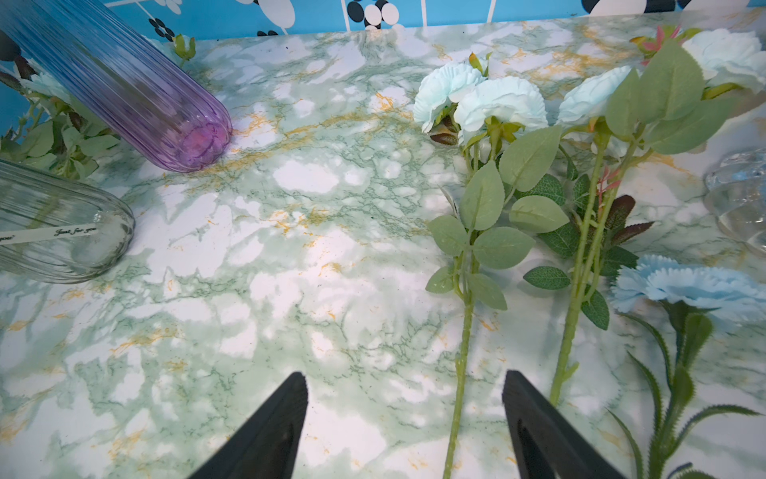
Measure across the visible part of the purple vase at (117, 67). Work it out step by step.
Actual size ≈ 8.3 cm
Edge pixels: (86, 105), (143, 37)
Apparent size = sqrt((143 - 86)^2 + (105 - 37)^2) = 89 px
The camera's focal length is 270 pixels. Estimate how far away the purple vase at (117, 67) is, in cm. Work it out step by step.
Distance = focal length * actual size / apparent size = 270 * 8.3 / 89 = 25.2 cm
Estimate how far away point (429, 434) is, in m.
0.193
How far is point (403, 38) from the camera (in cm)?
37.7
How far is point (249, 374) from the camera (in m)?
0.232
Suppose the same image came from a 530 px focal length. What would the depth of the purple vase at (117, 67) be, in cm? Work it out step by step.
Distance = focal length * actual size / apparent size = 530 * 8.3 / 89 = 49.4 cm
